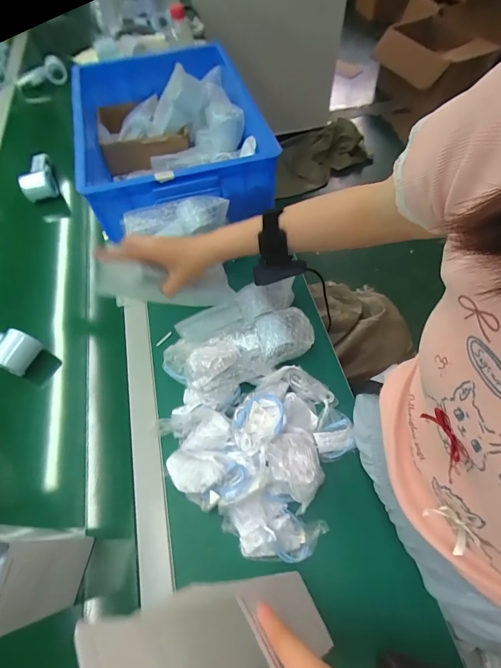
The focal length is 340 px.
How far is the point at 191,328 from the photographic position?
1.730ft

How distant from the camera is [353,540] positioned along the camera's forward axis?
446mm

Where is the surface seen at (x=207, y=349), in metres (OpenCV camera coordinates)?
(-0.061, 0.022, 0.489)

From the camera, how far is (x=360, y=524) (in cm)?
45.6

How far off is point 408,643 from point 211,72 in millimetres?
1056

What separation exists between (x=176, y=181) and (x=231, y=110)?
24.2 cm

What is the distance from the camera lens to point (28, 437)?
0.63 meters

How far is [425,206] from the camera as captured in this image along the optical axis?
9.26 inches

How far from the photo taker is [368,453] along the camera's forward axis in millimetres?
429

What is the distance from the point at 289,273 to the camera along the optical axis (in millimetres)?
458

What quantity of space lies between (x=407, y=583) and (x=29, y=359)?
24.56 inches

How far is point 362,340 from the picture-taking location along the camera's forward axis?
1269 mm

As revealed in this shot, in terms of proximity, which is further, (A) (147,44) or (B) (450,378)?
(A) (147,44)

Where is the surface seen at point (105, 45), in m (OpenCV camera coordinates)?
(-0.390, -0.776, 0.917)

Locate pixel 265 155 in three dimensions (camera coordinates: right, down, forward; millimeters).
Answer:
(25, -297, 566)

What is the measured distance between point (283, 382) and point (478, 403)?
33.7 centimetres

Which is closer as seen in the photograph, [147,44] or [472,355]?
[472,355]

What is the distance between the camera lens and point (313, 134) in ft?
6.81

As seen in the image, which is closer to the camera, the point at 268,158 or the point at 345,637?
the point at 345,637

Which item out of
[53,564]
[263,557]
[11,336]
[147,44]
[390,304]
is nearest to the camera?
[53,564]

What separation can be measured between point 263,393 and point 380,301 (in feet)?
3.50

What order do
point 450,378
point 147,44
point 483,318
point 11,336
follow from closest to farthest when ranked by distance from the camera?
point 483,318 → point 450,378 → point 11,336 → point 147,44

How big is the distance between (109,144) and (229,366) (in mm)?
583
